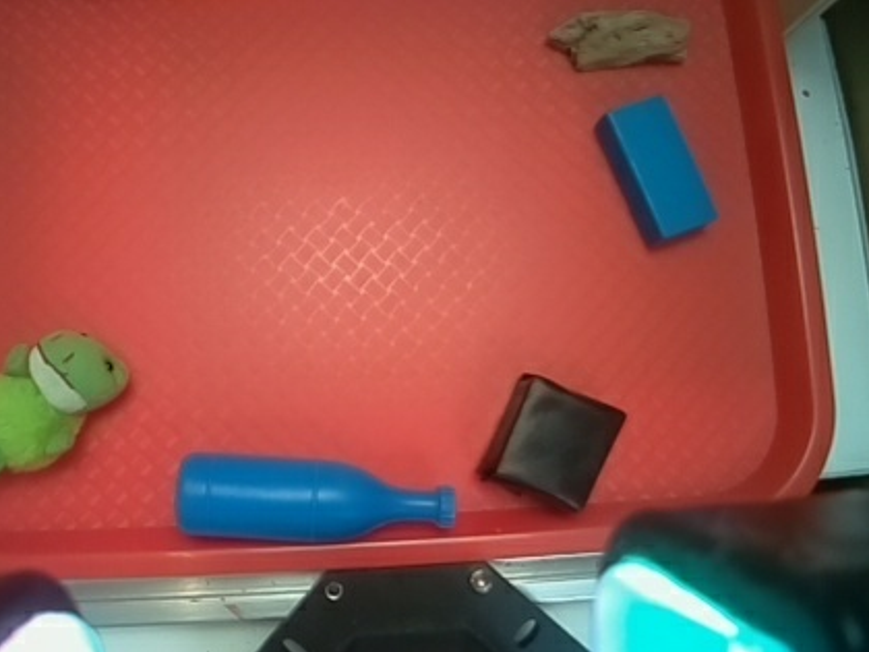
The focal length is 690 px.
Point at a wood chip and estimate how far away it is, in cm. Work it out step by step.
Position in the image: (603, 40)
Edge pixels: (553, 45), (689, 30)
Size in the image = sqrt((689 - 553)^2 + (45 - 30)^2) = 137 px
Physical size: about 7.0 cm
Distance from the camera = focal length * physical size / size in the image = 690 * 7.0 / 137 = 35.3 cm
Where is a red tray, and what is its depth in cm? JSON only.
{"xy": [317, 187], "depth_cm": 32.9}
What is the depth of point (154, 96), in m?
0.332
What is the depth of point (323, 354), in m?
0.322
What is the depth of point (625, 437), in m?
0.320
